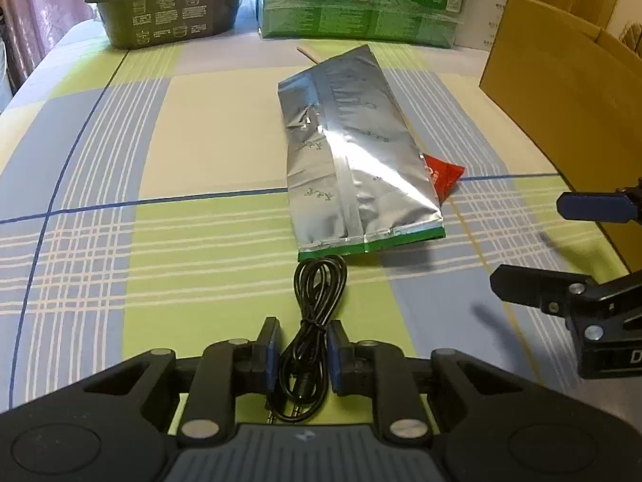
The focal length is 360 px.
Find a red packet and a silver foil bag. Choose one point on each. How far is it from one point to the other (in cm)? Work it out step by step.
Red packet: pixel (446, 174), depth ≈ 23.0 cm
Silver foil bag: pixel (361, 191), depth ≈ 19.0 cm
Offset in the image plane ≈ 7.0 cm
Depth offset = 23.0 − 19.0 = 4.0 cm
Straight-line distance = √(offset in the image plane² + depth offset²) = √(7.0² + 4.0²) = 8.1 cm
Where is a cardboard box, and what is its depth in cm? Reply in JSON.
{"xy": [589, 124], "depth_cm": 22.6}
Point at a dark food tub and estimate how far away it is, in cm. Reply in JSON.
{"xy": [154, 14], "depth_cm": 31.8}
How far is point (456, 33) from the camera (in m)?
0.396
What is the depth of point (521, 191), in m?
0.254
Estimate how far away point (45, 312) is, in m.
0.161
